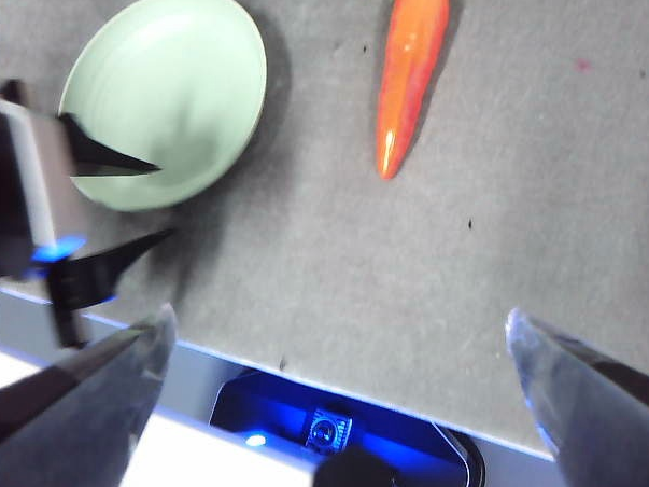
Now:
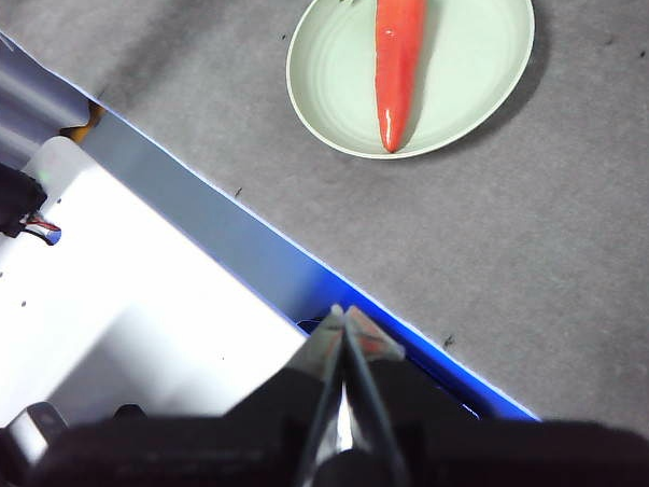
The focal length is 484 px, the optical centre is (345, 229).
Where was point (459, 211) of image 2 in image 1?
[257, 239]
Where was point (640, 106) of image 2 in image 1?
[375, 95]
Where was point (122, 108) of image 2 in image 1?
out of view
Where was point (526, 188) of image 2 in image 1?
[307, 197]
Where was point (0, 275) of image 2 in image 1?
out of view
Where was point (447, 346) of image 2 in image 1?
[282, 369]
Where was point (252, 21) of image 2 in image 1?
hidden
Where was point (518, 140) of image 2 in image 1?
[288, 157]
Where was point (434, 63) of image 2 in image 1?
[197, 110]
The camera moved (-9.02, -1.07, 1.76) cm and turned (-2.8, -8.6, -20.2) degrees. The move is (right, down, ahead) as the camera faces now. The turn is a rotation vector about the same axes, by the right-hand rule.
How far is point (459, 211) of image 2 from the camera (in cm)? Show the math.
Same point in image 1: (257, 239)
Lens distortion: small
Corrected for the turn = (257, 239) rotated by (2.8, 8.6, 20.2) degrees = (335, 198)
Parallax in x = 335 - 459 = -124 px
Pixels from centre = 335 - 345 = -10 px
Depth = (focal length × move right - pixels from centre × move ahead) / parallax = (484 × (-9.02) - (-10) × 1.76) / (-124) = (-4365.68 - (-17.6)) / (-124) = -4348.08 / (-124) = 35.1 cm
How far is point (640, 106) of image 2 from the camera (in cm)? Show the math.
Same point in image 1: (375, 95)
Lens distortion: small
Corrected for the turn = (375, 95) rotated by (2.8, 8.6, 20.2) degrees = (500, 98)
Parallax in x = 500 - 640 = -140 px
Pixels from centre = 500 - 345 = 155 px
Depth = (focal length × move right - pixels from centre × move ahead) / parallax = (484 × (-9.02) - 155 × 1.76) / (-140) = (-4365.68 - 272.8) / (-140) = -4638.48 / (-140) = 33.1 cm
